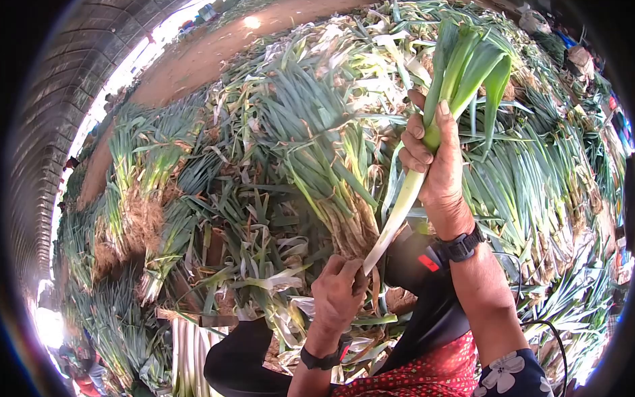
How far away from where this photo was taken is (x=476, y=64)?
0.147m

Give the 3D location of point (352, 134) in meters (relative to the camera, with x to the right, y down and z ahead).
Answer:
(0.143, -0.265, 0.818)

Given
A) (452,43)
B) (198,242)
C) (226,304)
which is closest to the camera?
(452,43)

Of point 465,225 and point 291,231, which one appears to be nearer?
point 465,225

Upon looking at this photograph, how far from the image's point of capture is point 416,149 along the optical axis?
0.220 m

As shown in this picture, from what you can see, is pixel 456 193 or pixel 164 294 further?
pixel 164 294

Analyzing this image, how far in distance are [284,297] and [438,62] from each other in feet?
2.470

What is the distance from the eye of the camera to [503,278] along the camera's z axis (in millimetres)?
194

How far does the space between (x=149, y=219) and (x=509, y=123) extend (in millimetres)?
2072

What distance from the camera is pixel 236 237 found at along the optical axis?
88.1cm

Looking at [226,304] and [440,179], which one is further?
[226,304]

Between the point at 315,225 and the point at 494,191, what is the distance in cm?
77.4

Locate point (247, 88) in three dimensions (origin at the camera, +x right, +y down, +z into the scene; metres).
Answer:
(-0.443, -0.692, 1.119)

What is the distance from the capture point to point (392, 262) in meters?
0.620

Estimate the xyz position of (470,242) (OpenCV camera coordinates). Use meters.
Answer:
(0.197, 0.056, 0.208)

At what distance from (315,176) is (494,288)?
702 mm

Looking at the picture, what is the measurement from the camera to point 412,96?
23.2cm

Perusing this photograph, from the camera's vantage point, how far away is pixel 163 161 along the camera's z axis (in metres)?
1.049

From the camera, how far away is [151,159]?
3.300 ft

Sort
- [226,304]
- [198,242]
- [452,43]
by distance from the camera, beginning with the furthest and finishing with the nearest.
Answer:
1. [198,242]
2. [226,304]
3. [452,43]

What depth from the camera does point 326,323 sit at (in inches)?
10.95

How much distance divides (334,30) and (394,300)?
126.3 cm

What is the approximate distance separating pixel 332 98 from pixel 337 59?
0.214m
